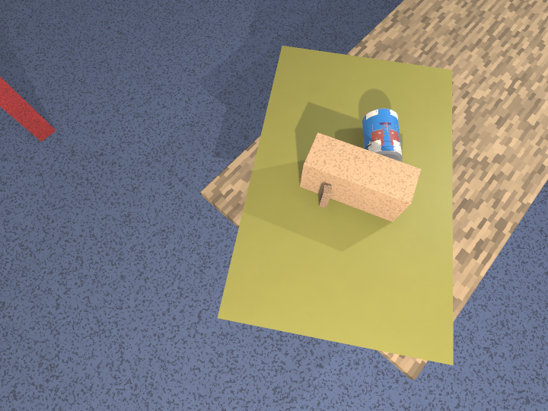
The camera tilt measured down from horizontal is 68°.
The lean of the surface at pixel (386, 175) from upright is 90°.
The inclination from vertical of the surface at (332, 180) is 0°.
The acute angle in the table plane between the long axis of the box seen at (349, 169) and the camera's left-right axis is 23°.
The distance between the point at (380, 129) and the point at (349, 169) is 0.137 metres.
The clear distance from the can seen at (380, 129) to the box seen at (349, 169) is 0.017 metres.
